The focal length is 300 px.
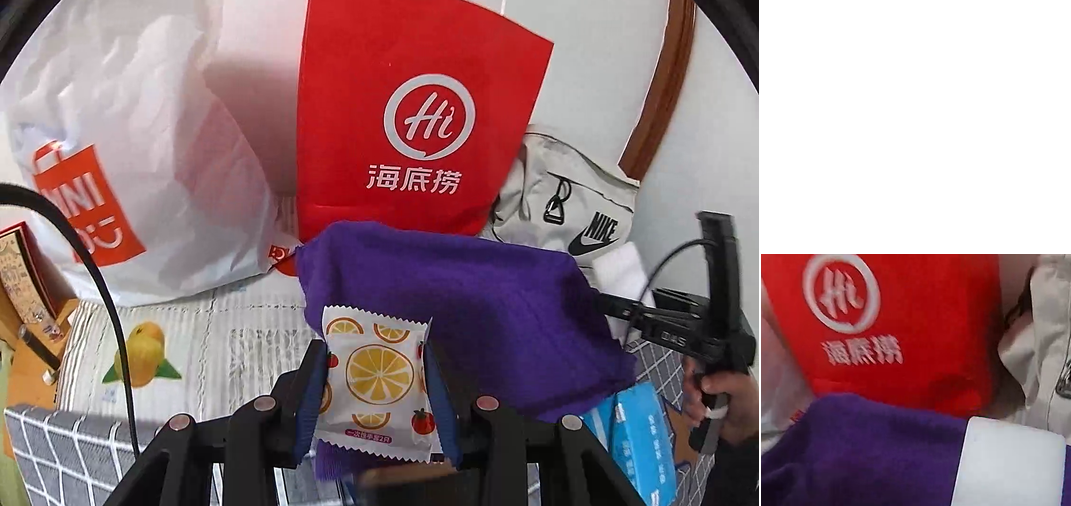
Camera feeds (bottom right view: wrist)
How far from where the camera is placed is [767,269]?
28.3 cm

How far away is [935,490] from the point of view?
235mm

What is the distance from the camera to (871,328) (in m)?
0.27

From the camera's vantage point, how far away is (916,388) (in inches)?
11.48

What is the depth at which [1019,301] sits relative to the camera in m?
0.31

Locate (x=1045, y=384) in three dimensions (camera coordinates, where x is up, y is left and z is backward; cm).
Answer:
(0.0, -10.3, -22.3)

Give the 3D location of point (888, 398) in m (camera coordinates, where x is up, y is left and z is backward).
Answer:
(-0.019, 0.029, -0.317)

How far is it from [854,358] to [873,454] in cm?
10.0

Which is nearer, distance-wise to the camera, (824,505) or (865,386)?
(824,505)

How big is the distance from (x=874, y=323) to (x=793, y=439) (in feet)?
0.52

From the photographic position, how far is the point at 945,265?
212mm

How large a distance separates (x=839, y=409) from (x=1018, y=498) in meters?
0.28

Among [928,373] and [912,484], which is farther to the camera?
[928,373]

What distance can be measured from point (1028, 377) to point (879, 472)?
0.17m

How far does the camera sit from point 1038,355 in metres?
0.23

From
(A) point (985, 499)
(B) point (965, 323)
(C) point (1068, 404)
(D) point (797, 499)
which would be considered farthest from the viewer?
(D) point (797, 499)

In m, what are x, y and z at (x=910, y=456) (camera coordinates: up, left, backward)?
(-0.072, 0.006, -0.274)

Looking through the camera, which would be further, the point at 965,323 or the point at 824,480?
the point at 824,480

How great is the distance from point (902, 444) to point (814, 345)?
15.2 centimetres

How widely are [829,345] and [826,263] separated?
0.09 m

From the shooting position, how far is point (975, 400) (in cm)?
27.9

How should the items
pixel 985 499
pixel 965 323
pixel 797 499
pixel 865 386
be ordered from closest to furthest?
pixel 985 499 < pixel 965 323 < pixel 797 499 < pixel 865 386

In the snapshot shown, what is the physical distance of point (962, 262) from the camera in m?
0.21
